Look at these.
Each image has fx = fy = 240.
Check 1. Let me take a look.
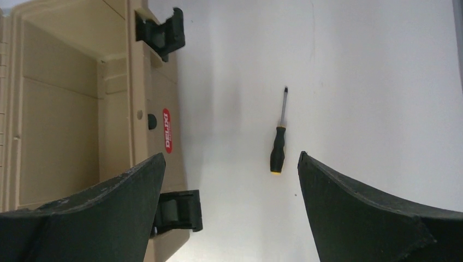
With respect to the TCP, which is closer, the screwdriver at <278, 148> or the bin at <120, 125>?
It's the screwdriver that's closer.
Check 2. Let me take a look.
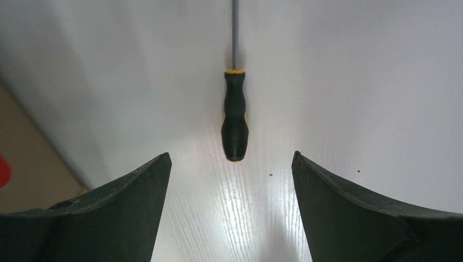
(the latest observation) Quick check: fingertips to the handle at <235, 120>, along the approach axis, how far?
5.2 centimetres.
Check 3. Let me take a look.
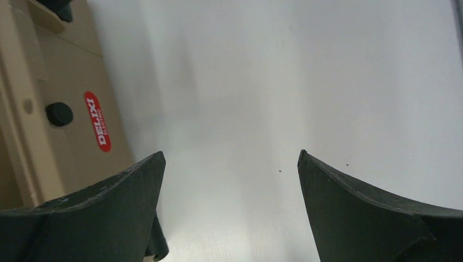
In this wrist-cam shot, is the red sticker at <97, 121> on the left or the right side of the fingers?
The red sticker at <97, 121>? left.
